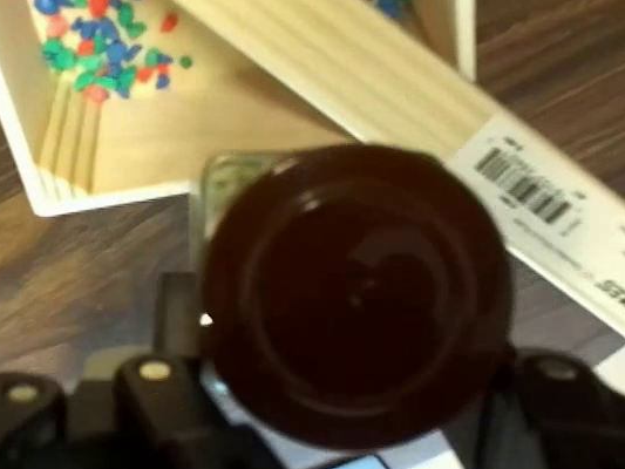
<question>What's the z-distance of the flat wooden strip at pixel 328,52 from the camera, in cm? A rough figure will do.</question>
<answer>22</answer>
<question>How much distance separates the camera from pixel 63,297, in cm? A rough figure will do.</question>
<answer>36</answer>
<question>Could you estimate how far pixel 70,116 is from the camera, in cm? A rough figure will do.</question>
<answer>27</answer>
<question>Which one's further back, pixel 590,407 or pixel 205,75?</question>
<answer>pixel 205,75</answer>
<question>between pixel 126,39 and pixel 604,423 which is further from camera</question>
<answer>pixel 126,39</answer>
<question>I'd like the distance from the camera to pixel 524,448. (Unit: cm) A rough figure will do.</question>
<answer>12</answer>
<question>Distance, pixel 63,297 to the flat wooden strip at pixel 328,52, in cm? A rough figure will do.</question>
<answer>19</answer>
